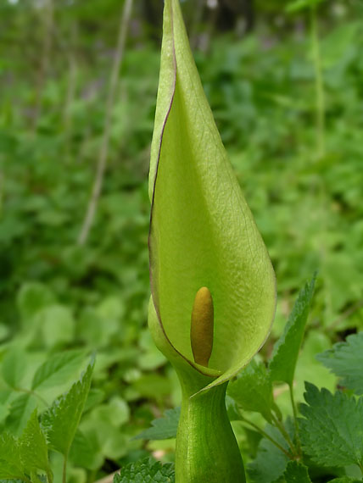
Under 570 mm from the camera, pixel (245, 270)?
A. No
B. Yes
Answer: B
Under 480 mm from the camera, the plant bud?
A. No
B. Yes
Answer: B
Under 200 mm from the camera, the thick green stem at pixel (205, 436)?
A. No
B. Yes
Answer: A
Under 200 mm from the camera, pixel (210, 248)?
A. No
B. Yes
Answer: A
Under 200 mm from the camera, the green leaf at pixel (291, 338)?
A. Yes
B. No
Answer: B
Under 200 mm from the camera, pixel (231, 338)?
A. No
B. Yes
Answer: A
From the camera, how far is pixel (170, 317)?
A. 495 mm
B. 310 mm
Answer: B
